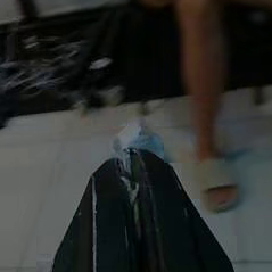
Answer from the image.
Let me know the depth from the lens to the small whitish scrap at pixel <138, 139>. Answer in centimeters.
Somewhere near 12.0 centimeters.
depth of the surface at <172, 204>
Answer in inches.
About 3.4 inches.
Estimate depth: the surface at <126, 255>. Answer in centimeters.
It's about 7.7 centimeters away.
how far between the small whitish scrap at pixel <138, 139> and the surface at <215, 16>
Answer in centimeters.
I'd say 100.4 centimeters.
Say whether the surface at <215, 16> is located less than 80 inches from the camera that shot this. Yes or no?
Yes.
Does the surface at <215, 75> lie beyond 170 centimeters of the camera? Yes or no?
No.
